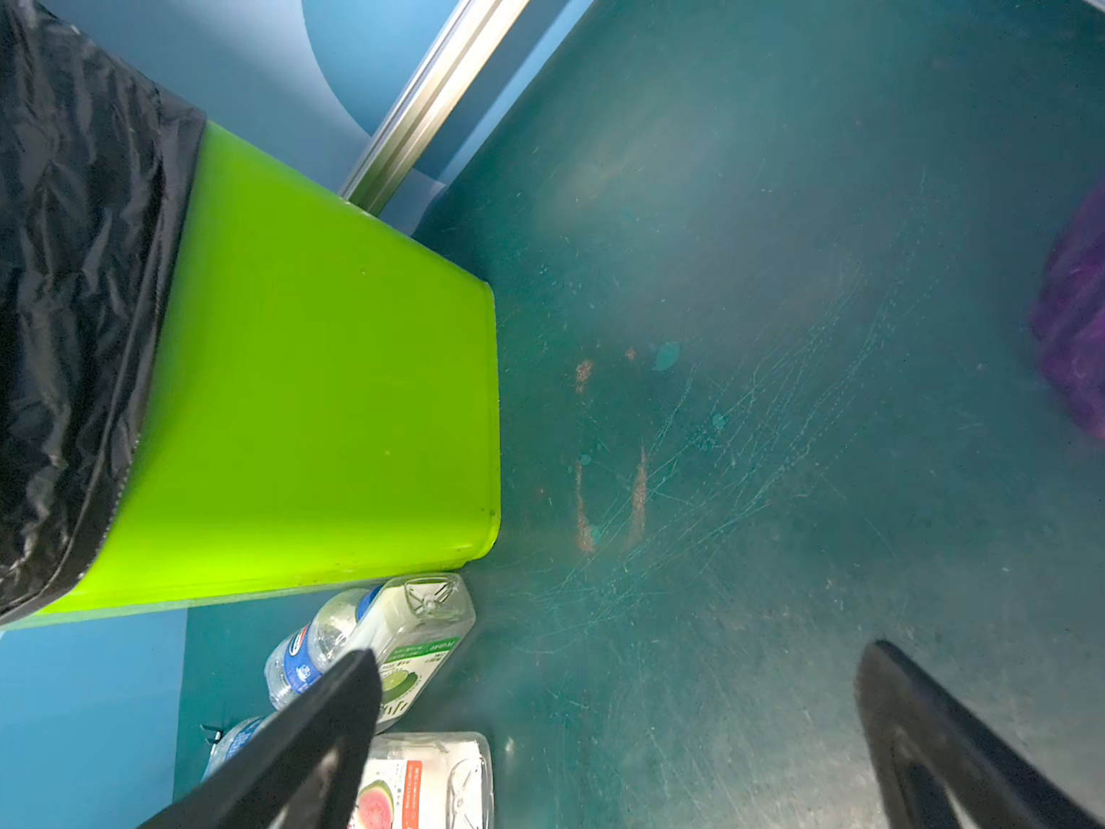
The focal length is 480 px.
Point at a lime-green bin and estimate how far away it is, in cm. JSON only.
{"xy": [314, 471], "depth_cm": 26.6}
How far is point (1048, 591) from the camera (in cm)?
17.9
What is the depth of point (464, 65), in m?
0.39
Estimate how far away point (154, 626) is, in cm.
74.6
